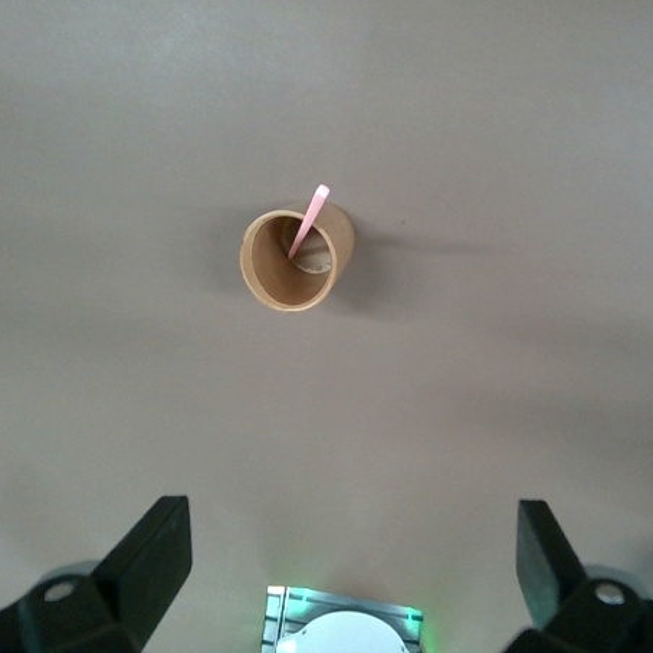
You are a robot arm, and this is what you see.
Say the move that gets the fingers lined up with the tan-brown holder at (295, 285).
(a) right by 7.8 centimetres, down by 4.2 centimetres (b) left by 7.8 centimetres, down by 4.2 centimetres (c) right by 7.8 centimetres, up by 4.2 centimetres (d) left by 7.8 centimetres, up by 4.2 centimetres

(d)

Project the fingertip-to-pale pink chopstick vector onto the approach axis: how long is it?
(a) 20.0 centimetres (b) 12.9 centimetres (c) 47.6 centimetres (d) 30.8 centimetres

(a)

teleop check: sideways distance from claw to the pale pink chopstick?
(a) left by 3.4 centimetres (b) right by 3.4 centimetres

(a)

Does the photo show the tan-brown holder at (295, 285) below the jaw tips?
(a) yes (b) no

(b)

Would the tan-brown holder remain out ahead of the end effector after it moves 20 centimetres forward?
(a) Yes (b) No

(a)

